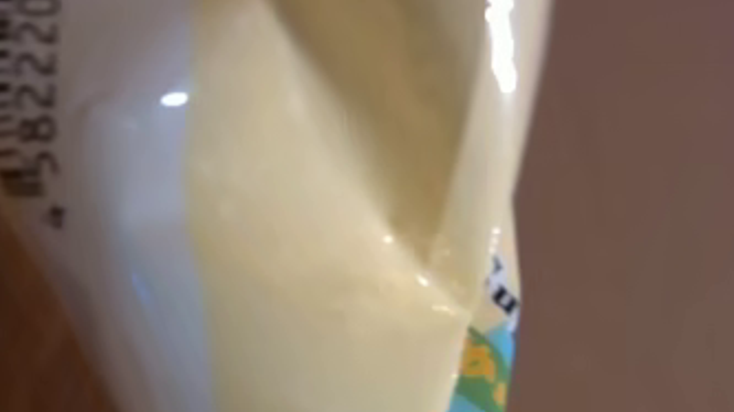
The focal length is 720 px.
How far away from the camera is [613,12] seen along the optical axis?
33.1cm

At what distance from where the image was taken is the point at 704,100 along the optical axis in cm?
35.0

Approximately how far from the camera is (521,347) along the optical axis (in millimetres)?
399

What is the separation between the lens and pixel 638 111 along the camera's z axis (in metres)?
0.349

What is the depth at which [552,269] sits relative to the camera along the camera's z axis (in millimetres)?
381

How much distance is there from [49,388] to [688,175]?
329 millimetres

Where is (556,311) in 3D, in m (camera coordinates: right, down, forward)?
(0.103, 0.058, 0.391)

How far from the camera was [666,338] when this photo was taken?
0.403 metres

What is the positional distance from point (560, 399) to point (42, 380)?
284 mm

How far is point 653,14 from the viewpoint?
1.090 ft

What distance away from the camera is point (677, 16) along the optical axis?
0.334 m

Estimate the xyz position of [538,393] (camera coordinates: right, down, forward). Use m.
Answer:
(0.100, 0.110, 0.412)

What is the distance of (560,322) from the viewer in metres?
0.394

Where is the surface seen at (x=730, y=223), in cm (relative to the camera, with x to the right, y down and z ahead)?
(18.8, 1.0, 37.7)
